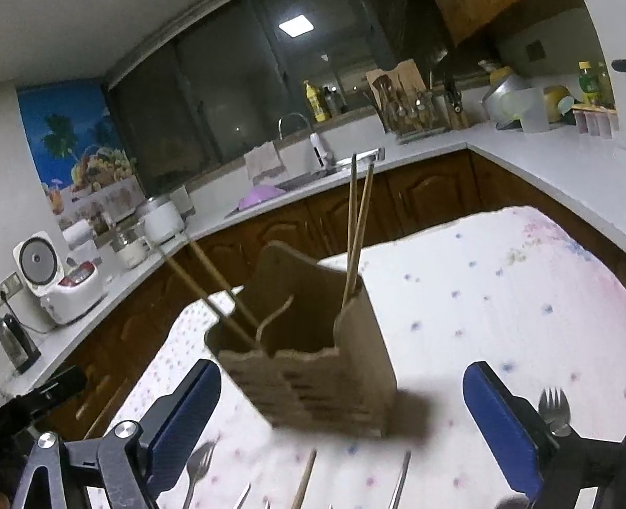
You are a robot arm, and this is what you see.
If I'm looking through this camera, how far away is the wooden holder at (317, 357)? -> About 9.2 in
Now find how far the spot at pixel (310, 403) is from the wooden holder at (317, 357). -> About 2.8 in
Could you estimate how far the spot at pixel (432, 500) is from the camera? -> About 7.0 in
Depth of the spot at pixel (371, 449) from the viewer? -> About 9.8 in
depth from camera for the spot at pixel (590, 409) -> About 6.6 in
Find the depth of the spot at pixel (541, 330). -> About 10.8 in
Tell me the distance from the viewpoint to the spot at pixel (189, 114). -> About 79.4 in
